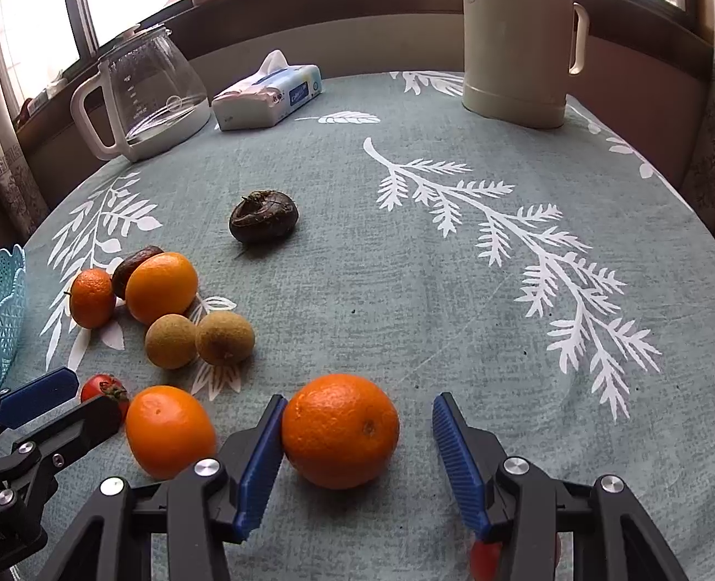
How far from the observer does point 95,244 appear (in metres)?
0.261

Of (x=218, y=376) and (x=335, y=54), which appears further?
(x=335, y=54)

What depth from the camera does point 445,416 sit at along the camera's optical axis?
10.2 cm

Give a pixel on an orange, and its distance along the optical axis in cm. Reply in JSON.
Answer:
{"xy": [339, 429], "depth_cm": 9.3}

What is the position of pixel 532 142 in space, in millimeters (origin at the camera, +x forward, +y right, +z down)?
(264, 160, -140)

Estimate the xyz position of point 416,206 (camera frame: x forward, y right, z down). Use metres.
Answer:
(0.209, 0.037, -0.054)

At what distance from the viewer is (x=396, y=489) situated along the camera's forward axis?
0.105m

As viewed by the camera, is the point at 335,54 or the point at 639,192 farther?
the point at 335,54

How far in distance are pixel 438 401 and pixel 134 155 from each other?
52.0 centimetres

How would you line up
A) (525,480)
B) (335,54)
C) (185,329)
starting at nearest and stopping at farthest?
(525,480)
(185,329)
(335,54)

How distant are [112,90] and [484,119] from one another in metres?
0.482

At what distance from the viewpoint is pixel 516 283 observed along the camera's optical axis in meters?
0.159

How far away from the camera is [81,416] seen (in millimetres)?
94

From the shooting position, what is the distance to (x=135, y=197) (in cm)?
30.0

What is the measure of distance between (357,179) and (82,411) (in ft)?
0.727

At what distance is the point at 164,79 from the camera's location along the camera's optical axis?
0.358 m

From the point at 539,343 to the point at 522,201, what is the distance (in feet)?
0.370

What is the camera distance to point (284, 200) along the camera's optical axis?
0.681 ft
